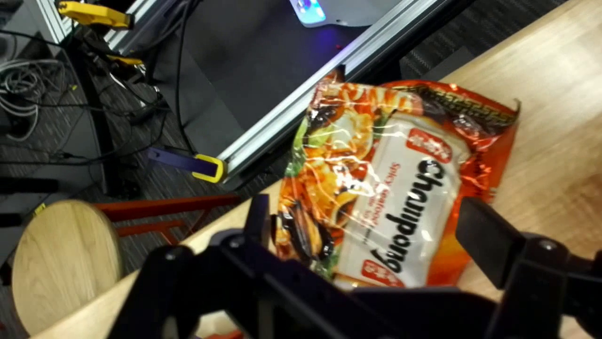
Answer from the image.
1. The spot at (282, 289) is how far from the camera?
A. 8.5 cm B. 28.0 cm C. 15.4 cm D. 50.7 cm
A
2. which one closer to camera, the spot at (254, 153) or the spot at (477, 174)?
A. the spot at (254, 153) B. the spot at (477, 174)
B
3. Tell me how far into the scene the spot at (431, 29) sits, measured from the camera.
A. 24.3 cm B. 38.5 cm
B
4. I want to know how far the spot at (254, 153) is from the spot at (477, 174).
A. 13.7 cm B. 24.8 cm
B
